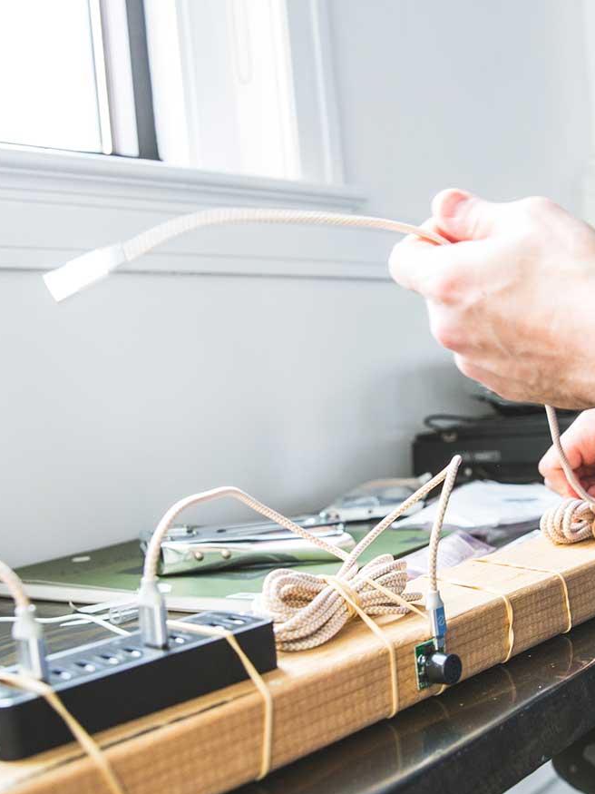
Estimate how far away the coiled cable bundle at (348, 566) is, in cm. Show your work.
Edges: (148, 542), (437, 562)
Physical size ≈ 15.7 cm
Size in the image = √((437 − 148)² + (562 − 542)²) = 290 px
Focal length ≈ 1030 px
Distance from the camera = focal length × physical size ÷ size in the image = 1030 × 15.7 ÷ 290 = 55.8 cm
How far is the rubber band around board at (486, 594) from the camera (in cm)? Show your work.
Edges: (446, 579), (508, 660)
Physical size ≈ 6.0 cm
Size in the image = √((508 − 446)² + (660 − 579)²) = 102 px
Distance from the camera = focal length × physical size ÷ size in the image = 1030 × 6.0 ÷ 102 = 60.6 cm
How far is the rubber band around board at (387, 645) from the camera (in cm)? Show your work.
Edges: (335, 577), (399, 711)
Physical size ≈ 7.9 cm
Size in the image = √((399 − 335)² + (711 − 577)²) = 148 px
Distance from the camera = focal length × physical size ÷ size in the image = 1030 × 7.9 ÷ 148 = 55.0 cm
